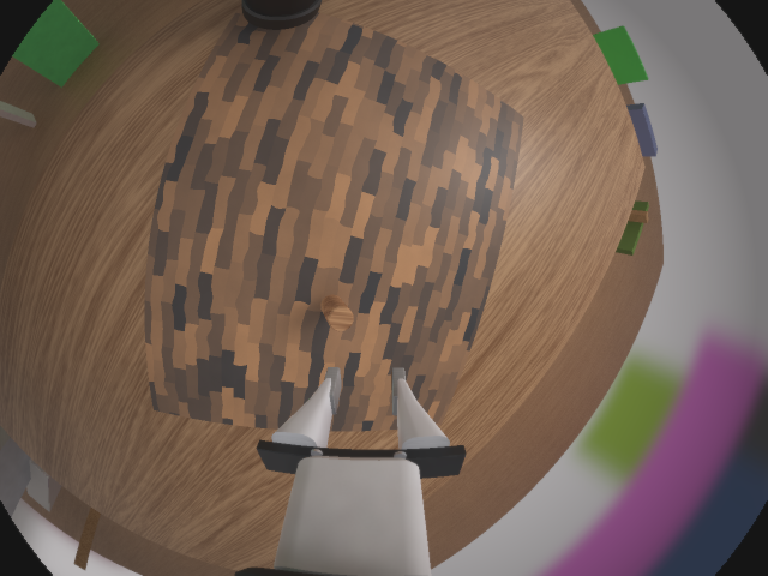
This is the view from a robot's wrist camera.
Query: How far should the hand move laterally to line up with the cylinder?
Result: left: 0.030 m
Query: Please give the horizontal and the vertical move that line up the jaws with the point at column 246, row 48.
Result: left: 0.129 m, then up: 0.279 m
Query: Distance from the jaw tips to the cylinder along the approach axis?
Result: 0.080 m
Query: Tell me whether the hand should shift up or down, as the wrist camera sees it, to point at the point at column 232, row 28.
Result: up
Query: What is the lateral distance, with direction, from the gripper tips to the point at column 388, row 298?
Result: right: 0.017 m
